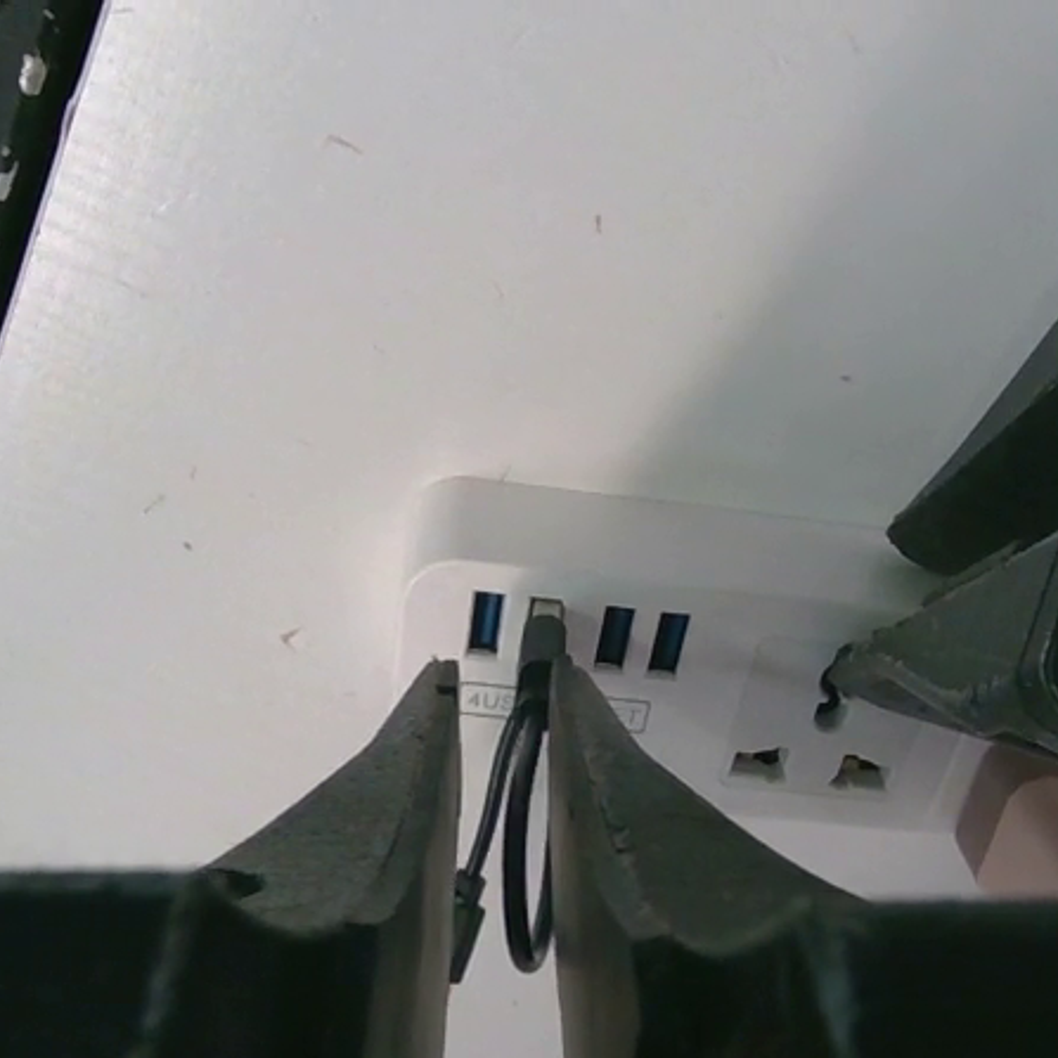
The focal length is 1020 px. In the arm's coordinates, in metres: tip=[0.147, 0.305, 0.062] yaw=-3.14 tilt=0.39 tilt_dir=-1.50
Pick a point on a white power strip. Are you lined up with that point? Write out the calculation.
White power strip: at (782, 585)
Where the gripper would land: (508, 608)
Gap right in the picture ≈ 0.047 m
Gap up in the picture ≈ 0.001 m
Picture right, in the arm's axes = (cos(yaw), sin(yaw)) = (cos(-3.14), sin(-3.14)) = (-1.000, -0.002)
Picture up, in the arm's axes = (-sin(yaw), cos(yaw)) = (0.002, -1.000)
Move = gap right × picture right + gap up × picture up = 0.047 × (-1.000, -0.002) + 0.001 × (0.002, -1.000) = (-0.047, -0.001) m
New position = tip + move = (0.147, 0.305) + (-0.047, -0.001) = (0.100, 0.304) m
Distance to move = √((-0.047)² + (-0.001)²) = 0.047 m
Lined up (within 0.02 m)? 0.047 ≥ 0.02, so no
